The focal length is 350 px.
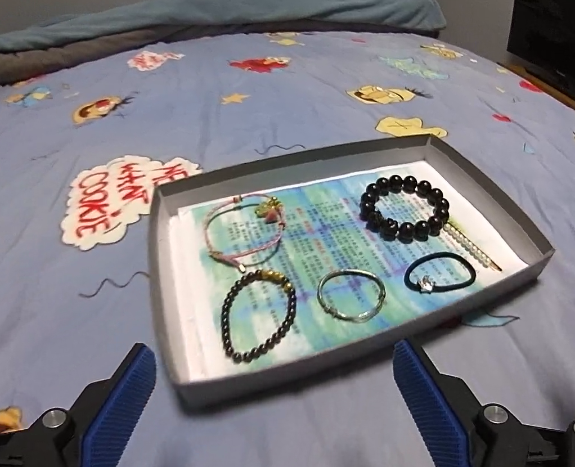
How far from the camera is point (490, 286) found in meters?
0.20

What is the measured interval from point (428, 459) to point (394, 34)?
123.0 centimetres

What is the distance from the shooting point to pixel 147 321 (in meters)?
0.22

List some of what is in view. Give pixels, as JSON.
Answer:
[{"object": "pink cord bracelet", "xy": [242, 226]}, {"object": "thin metal bangle", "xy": [352, 295]}, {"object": "black hair tie", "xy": [440, 272]}, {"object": "pearl strand", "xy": [470, 245]}, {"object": "shallow grey cardboard tray", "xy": [490, 285]}, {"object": "small dark bead bracelet", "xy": [256, 316]}]

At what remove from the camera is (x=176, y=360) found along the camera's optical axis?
183 mm

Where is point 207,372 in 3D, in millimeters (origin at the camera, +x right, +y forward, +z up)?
(-48, 194, -84)

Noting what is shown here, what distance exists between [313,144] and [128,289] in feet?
0.86

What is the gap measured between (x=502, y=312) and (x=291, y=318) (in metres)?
0.16

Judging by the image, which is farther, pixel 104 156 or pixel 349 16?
pixel 349 16

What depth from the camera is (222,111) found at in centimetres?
48.4

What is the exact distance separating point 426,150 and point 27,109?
74.2 centimetres

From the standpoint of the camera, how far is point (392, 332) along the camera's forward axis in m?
0.19

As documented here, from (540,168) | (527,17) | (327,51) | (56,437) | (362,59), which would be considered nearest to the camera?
(56,437)

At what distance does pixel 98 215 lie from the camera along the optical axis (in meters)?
0.30

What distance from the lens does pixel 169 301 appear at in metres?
0.23

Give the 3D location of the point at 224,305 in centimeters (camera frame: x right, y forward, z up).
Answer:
(-4.2, 22.9, -4.9)

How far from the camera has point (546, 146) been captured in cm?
43.6

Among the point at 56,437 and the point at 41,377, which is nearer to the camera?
the point at 56,437
